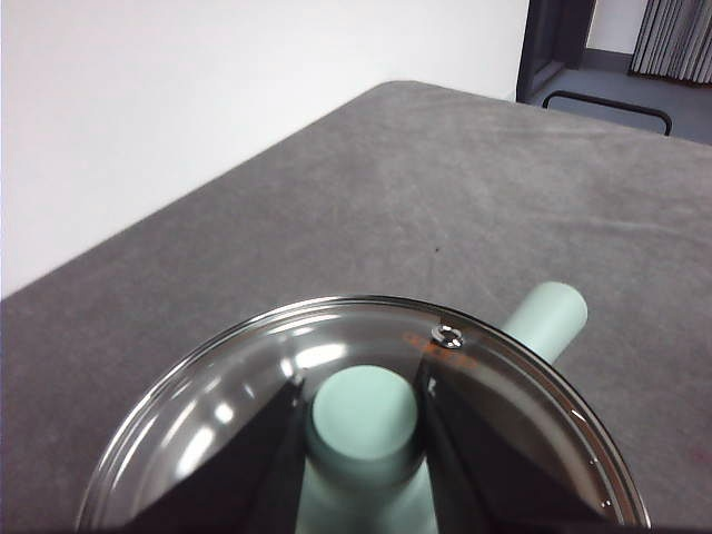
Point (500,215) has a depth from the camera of 53 centimeters.
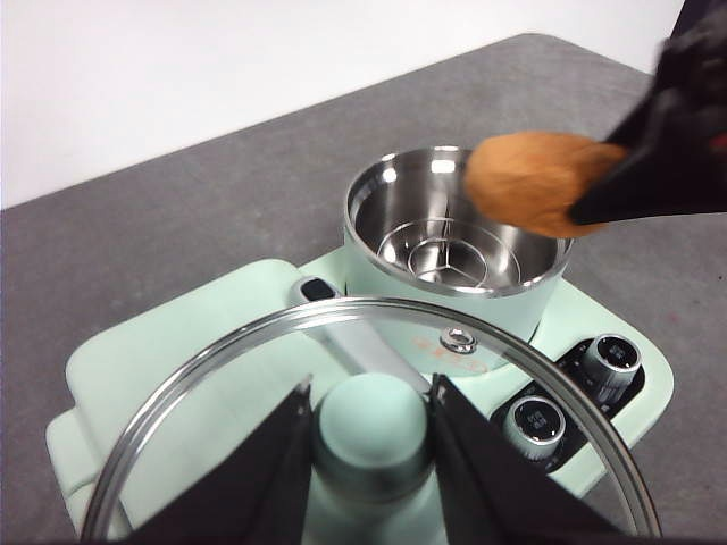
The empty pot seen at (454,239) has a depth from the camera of 42 centimeters.
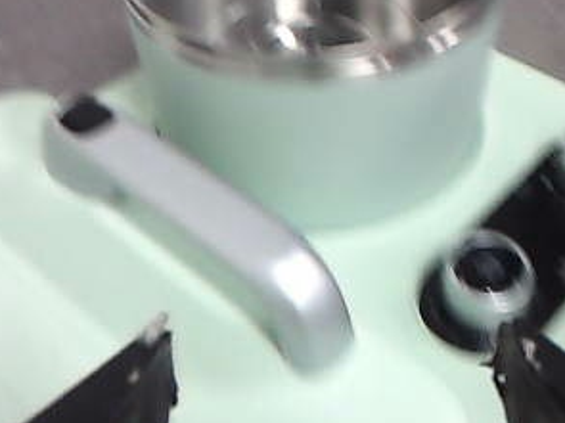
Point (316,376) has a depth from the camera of 28 centimeters.
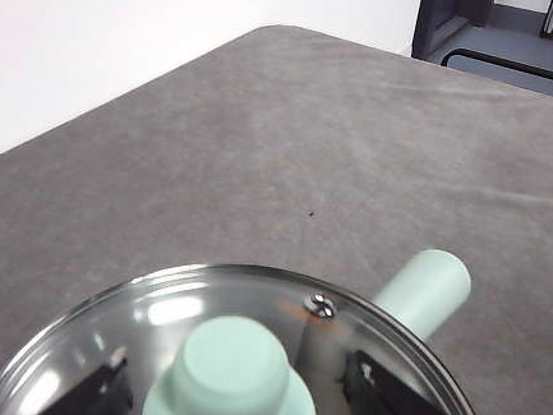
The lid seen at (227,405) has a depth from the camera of 15 centimeters.
